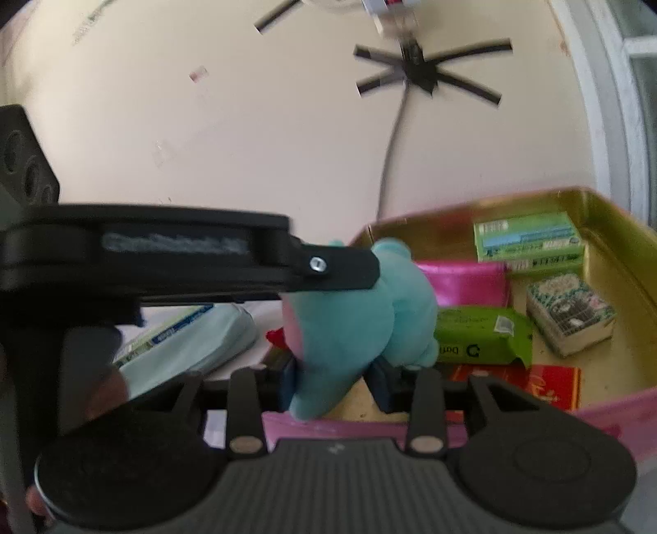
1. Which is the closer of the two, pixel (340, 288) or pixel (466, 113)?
Pixel (340, 288)
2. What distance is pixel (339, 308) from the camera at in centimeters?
~10.2 cm
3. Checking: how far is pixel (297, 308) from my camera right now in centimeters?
~10.5 cm
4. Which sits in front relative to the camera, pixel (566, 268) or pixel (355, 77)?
Pixel (566, 268)
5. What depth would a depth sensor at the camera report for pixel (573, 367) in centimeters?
~14.9 cm
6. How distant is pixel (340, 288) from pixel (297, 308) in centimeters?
~1.9 cm
